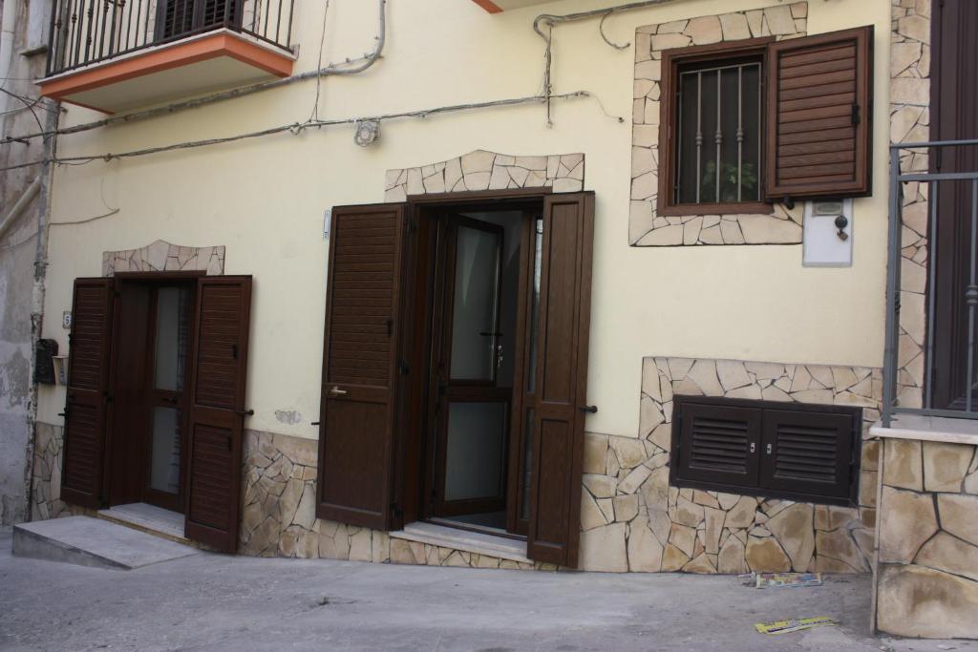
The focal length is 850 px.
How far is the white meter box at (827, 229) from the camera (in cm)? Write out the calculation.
Endpoints: (827, 201), (827, 267)
Physical span ~ 36.6 cm
Span in the image = 267 - 201 = 66 px
Distance = focal length * physical span / span in the image = 850 * 36.6 / 66 = 471.4 cm
